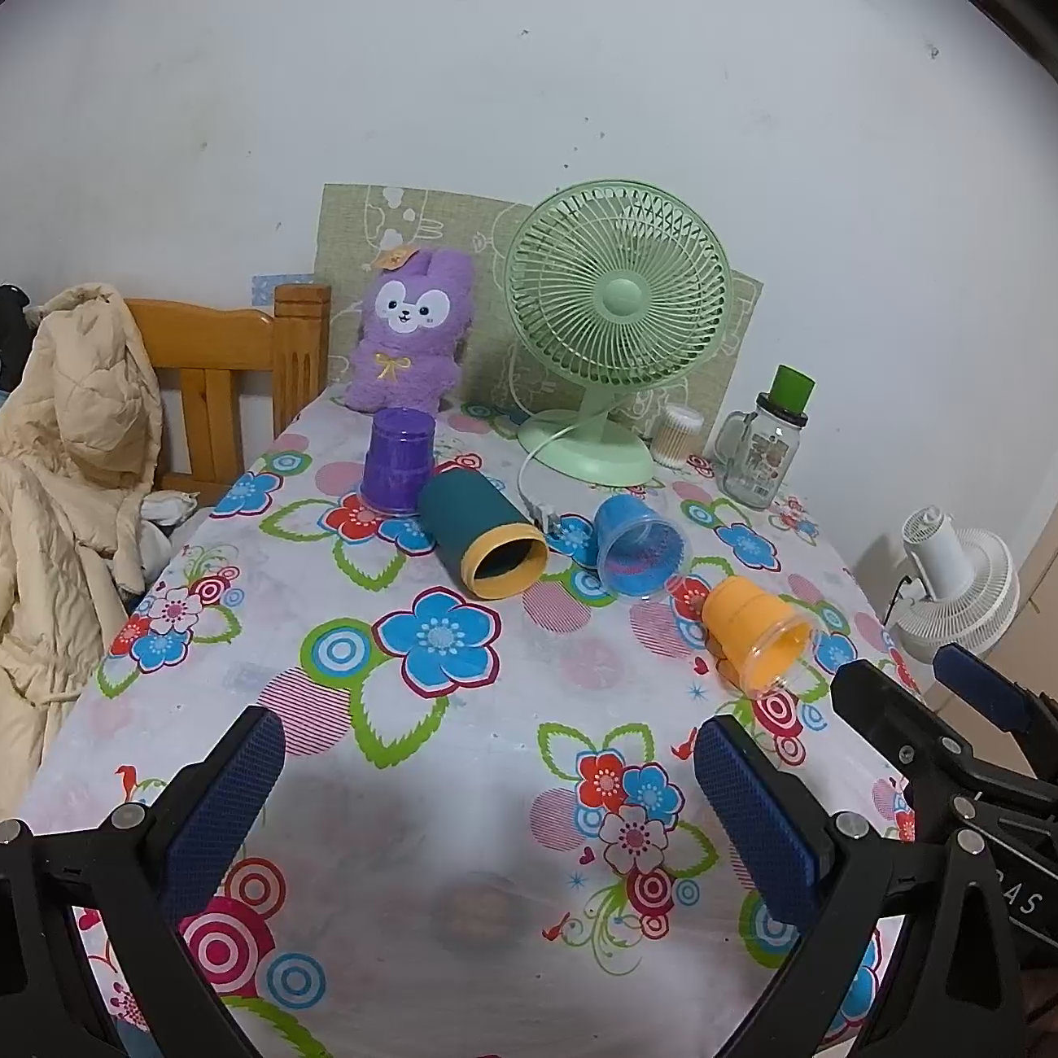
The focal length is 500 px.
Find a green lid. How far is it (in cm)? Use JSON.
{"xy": [789, 391], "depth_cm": 50.2}
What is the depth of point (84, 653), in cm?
31.5
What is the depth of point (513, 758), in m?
0.27
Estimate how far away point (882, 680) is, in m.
0.11
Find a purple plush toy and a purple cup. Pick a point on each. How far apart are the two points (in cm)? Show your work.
Purple plush toy: pixel (414, 306), depth ~ 52.2 cm
Purple cup: pixel (396, 468), depth ~ 40.2 cm
Gap in the image plane ~ 22.2 cm
Depth gap = 52.2 - 40.2 = 12.0 cm
Total distance = sqrt(gap in the image plane**2 + depth gap**2) = sqrt(22.2**2 + 12.0**2) = 25.2 cm
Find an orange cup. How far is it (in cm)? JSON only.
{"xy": [762, 633], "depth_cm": 30.5}
